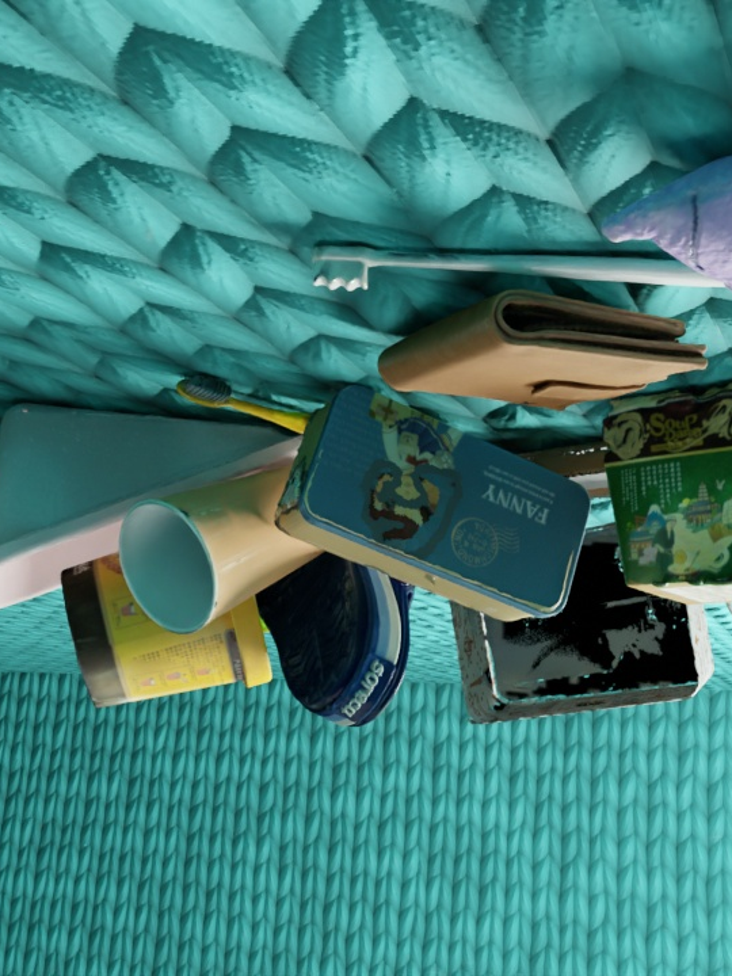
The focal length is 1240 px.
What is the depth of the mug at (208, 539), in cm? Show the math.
Edges: (147, 614), (319, 548)
True size ≈ 10.9 cm
Size in the image = √((319 − 147)² + (614 − 548)²) = 184 px
Distance = focal length × true size / size in the image = 1240 × 10.9 / 184 = 73.5 cm
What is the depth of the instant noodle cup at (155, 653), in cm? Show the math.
Edges: (69, 630), (264, 630)
True size ≈ 12.7 cm
Size in the image = 264 − 69 = 195 px
Distance = focal length × true size / size in the image = 1240 × 12.7 / 195 = 80.8 cm
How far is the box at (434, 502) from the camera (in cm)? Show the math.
Edges: (297, 450), (577, 561)
True size ≈ 17.5 cm
Size in the image = √((577 − 297)² + (561 − 450)²) = 301 px
Distance = focal length × true size / size in the image = 1240 × 17.5 / 301 = 72.1 cm
